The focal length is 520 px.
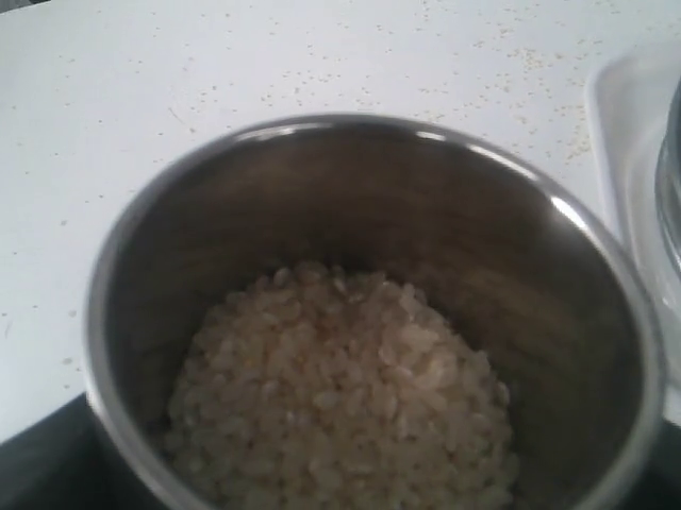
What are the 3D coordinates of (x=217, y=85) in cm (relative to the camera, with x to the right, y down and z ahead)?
(-8.4, -10.1, 36.3)

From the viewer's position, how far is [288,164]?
104mm

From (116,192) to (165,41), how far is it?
0.13 metres

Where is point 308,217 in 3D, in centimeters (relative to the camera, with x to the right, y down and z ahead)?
(-0.7, -0.3, 11.5)

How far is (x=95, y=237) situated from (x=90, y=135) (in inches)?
3.31

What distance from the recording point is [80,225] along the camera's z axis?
334mm

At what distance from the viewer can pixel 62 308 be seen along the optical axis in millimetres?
310

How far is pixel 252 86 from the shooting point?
35.5 cm

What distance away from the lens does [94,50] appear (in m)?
0.41

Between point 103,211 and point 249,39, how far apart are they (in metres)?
0.16

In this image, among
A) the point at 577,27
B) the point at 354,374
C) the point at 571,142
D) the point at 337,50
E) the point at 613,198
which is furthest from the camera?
the point at 337,50

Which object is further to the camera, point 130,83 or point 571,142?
point 130,83

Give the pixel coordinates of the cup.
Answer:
(596, 319)

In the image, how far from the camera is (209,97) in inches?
14.15

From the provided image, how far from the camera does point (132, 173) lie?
0.34 m

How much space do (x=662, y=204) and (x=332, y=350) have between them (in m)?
0.20

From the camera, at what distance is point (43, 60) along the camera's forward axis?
416 mm

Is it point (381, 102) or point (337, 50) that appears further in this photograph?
point (337, 50)
